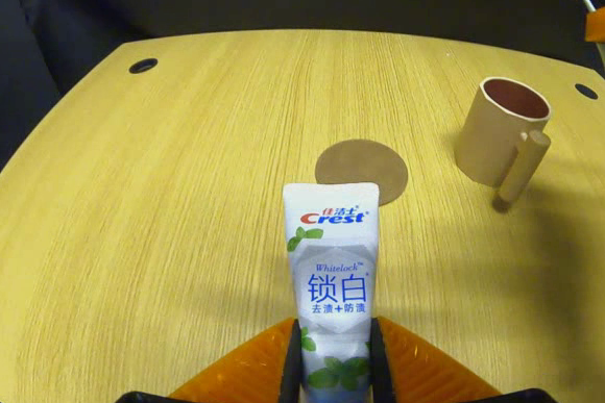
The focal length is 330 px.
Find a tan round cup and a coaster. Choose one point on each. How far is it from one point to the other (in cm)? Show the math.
Tan round cup: at (499, 131), depth ≈ 25.6 cm
Coaster: at (361, 170), depth ≈ 30.2 cm
Gap across the image ≈ 12.2 cm
Depth gap = 30.2 - 25.6 = 4.6 cm
Straight-line distance = √(gap across the image² + depth gap²) = √(12.2² + 4.6²) = 13.0 cm
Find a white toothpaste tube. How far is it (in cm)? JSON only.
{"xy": [332, 298], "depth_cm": 12.0}
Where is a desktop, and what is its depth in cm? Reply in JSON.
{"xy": [144, 225], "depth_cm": 24.6}
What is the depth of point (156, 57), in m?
0.454
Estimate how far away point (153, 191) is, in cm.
27.1
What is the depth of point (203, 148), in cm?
31.2
